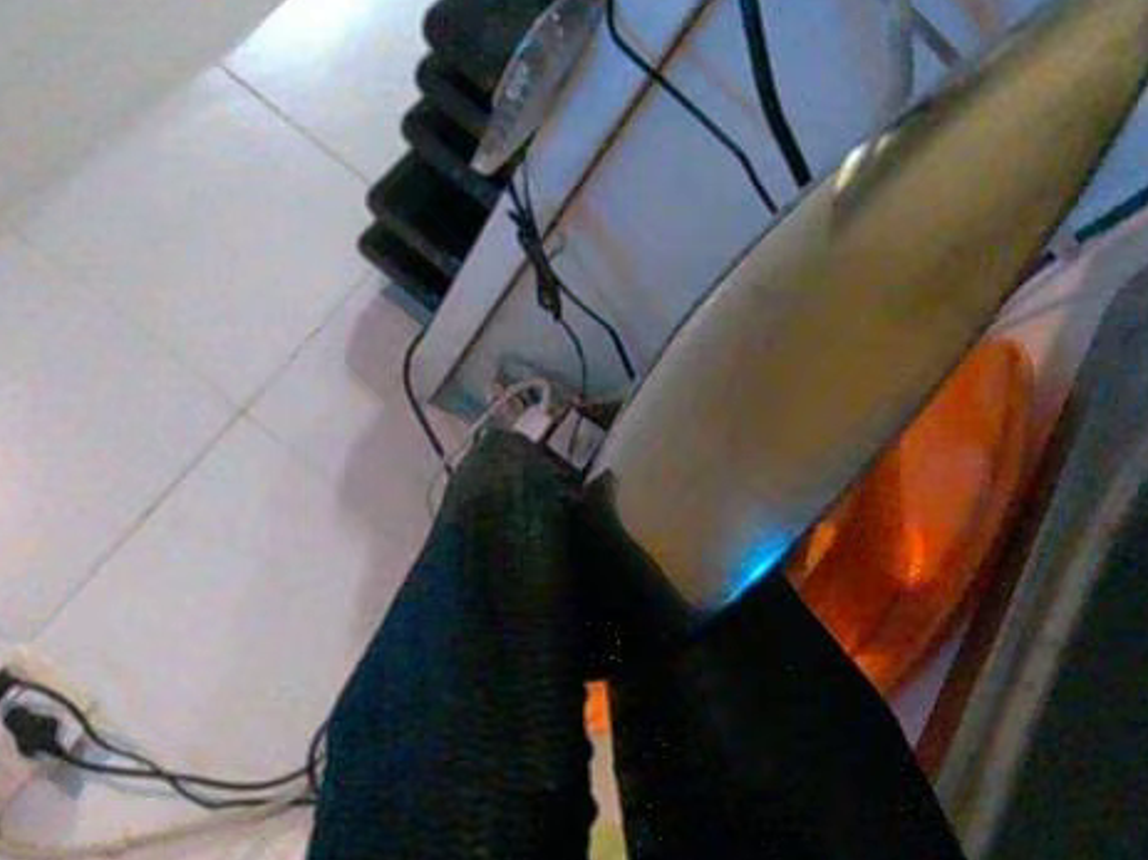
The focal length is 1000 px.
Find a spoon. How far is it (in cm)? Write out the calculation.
Pixel: (876, 283)
Edge pixels: (831, 174), (991, 323)
Span in the image = √((991 - 831)² + (323 - 174)²) = 219 px
Real span ≈ 1.5 cm
Distance from the camera = focal length · real span / span in the image = 1000 · 1.5 / 219 = 6.8 cm
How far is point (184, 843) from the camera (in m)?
0.80
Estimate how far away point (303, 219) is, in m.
1.01
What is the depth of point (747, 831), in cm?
6.2
